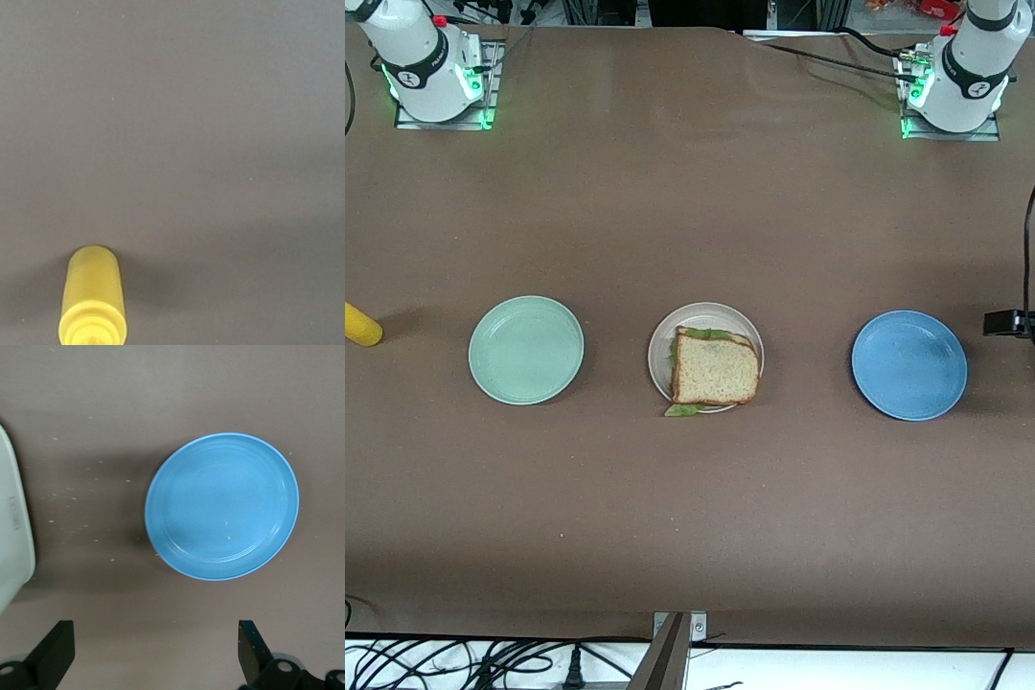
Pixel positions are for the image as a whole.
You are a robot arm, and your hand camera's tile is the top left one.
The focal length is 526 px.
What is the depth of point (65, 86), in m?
0.473
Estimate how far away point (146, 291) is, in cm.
51.0
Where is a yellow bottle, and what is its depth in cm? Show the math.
Pixel: (92, 311)
Edge pixels: (60, 341), (125, 341)
Apparent size = 125 − 60 = 65 px
True size ≈ 4.5 cm
Distance = focal length × true size ÷ apparent size = 526 × 4.5 ÷ 65 = 36.4 cm
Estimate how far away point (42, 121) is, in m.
0.479
